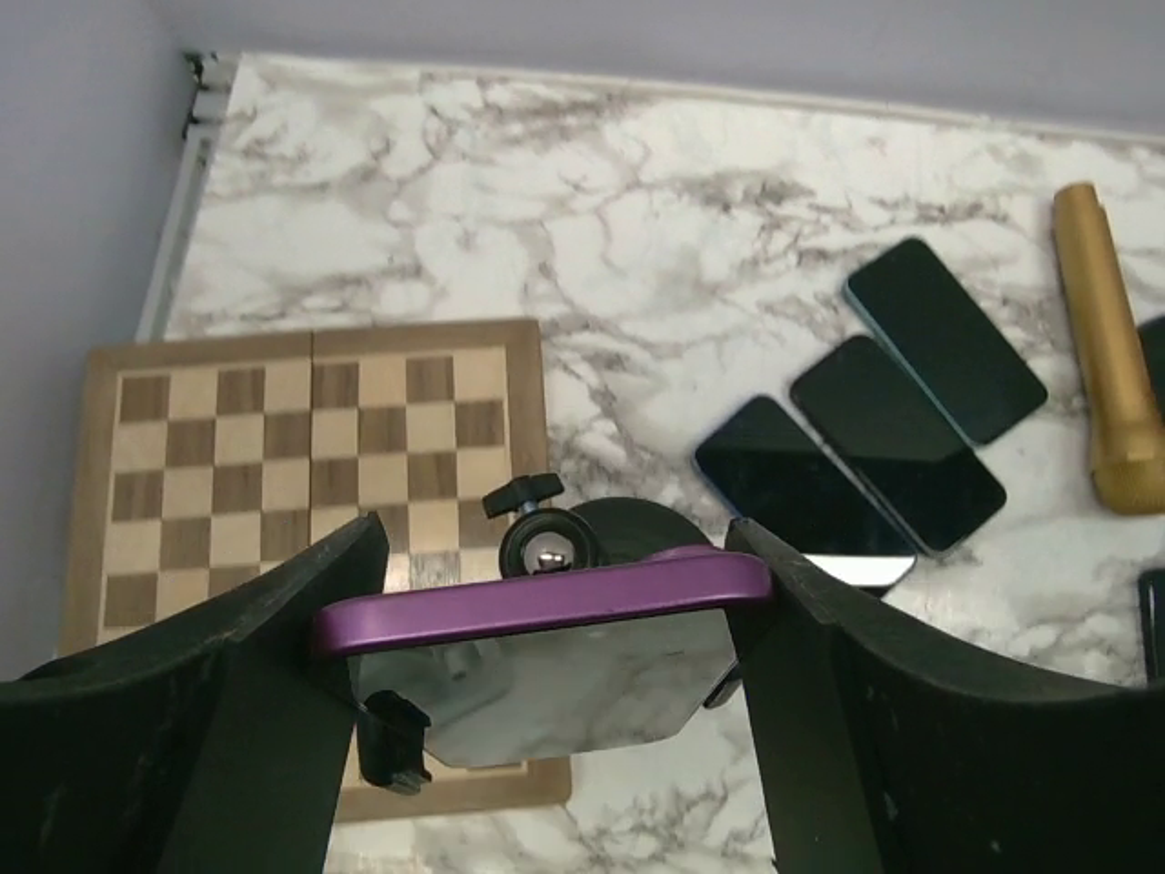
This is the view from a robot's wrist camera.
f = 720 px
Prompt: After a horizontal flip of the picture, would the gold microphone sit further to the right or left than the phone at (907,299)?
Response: Left.

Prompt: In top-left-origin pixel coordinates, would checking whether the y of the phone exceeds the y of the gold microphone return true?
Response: No.

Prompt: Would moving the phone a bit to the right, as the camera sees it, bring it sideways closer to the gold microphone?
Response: Yes.

